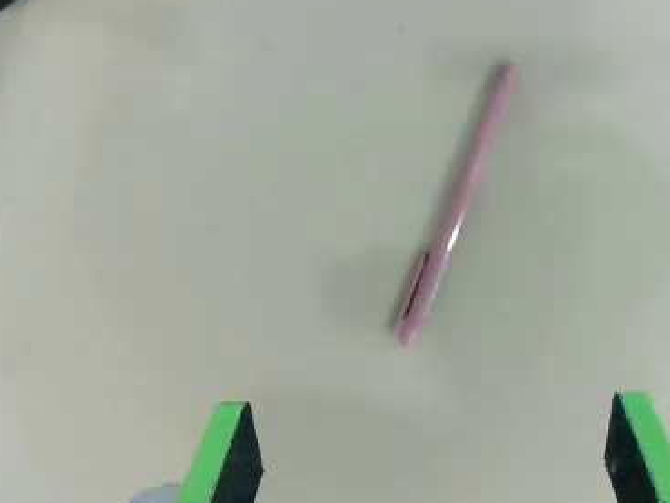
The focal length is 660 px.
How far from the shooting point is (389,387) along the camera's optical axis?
0.327 metres

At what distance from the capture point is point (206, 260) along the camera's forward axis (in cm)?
31.2

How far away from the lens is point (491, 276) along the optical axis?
0.310 metres

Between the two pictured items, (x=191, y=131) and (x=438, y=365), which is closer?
(x=191, y=131)

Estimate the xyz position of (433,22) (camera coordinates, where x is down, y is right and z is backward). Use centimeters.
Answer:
(-10.2, 4.2, -27.9)

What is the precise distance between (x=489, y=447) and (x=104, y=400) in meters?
0.206

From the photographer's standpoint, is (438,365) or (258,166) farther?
(438,365)

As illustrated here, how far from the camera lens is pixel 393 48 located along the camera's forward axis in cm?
28.3

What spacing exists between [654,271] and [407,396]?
14.1 cm

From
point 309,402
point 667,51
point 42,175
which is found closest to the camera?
point 667,51

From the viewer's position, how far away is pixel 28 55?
0.947 feet

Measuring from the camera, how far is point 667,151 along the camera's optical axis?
0.290 m

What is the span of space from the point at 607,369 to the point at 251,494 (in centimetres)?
24.6

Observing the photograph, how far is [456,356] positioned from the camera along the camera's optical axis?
32.1cm

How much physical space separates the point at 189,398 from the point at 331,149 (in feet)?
0.481

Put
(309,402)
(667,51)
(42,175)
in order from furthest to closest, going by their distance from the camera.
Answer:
(309,402)
(42,175)
(667,51)

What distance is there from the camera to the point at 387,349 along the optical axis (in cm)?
32.2

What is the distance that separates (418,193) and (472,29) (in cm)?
7.9

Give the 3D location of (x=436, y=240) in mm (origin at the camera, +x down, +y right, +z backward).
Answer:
(-5, 47, -305)

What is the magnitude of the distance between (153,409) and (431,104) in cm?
20.9

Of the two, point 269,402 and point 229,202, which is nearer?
point 229,202

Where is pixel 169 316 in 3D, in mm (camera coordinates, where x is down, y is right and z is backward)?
(32, -82, -320)

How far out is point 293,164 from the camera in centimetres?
29.9
